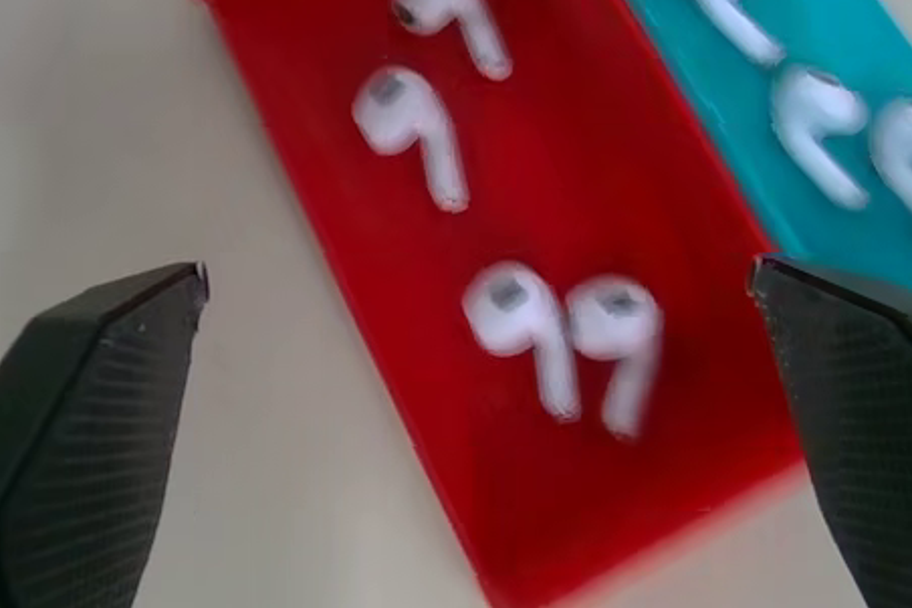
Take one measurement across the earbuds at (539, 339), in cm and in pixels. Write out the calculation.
True span ≈ 3.1 cm
Endpoints: (477, 277), (577, 377)
Span in pixels = sqrt((577 - 477)^2 + (377 - 277)^2) = 141 px
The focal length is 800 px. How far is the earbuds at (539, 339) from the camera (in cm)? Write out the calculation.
Depth = focal length * true span / span in pixels = 800 * 3.1 / 141 = 17.6 cm
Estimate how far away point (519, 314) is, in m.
0.173
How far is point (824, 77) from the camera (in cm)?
19.4
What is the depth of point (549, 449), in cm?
17.4
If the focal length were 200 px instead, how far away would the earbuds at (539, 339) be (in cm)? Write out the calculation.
Depth = focal length * true span / span in pixels = 200 * 3.1 / 141 = 4.4 cm
